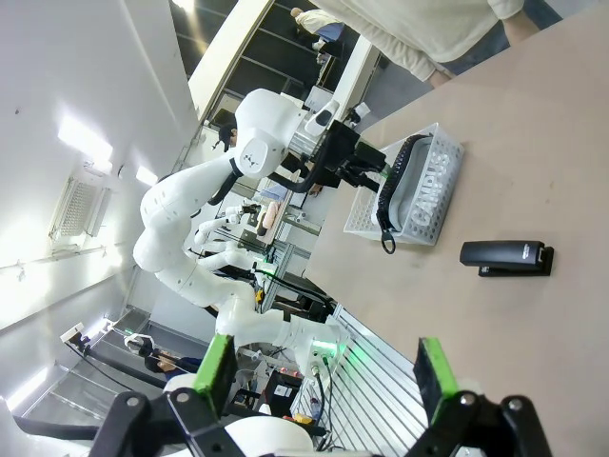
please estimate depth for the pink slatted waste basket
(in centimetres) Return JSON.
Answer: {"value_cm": null}
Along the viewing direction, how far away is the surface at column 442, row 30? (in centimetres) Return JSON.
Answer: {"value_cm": 64.2}
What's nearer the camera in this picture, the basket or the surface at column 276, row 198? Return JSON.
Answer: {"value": "basket"}
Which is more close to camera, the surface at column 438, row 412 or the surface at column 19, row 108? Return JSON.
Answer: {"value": "surface at column 438, row 412"}
